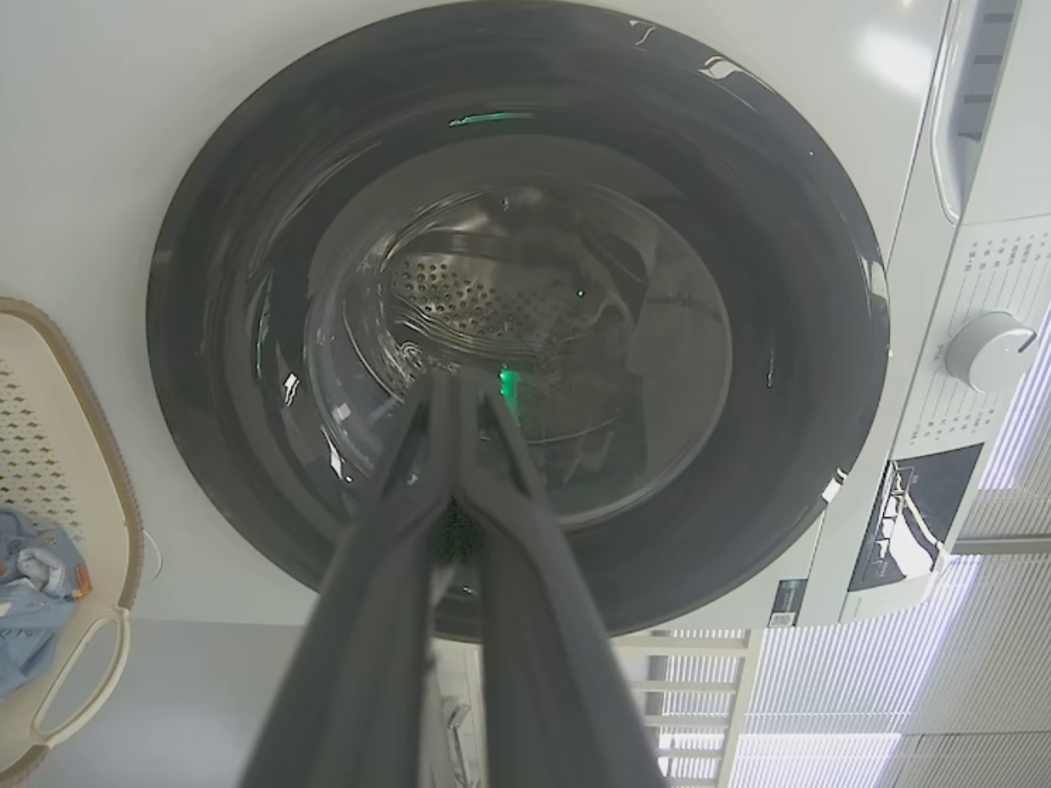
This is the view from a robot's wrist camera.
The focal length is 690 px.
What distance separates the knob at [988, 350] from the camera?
Approximately 46.1 cm.

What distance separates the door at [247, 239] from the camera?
Approximately 42.4 cm.

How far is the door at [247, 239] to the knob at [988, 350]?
Approximately 49.1 cm.

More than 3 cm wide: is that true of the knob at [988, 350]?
Yes.

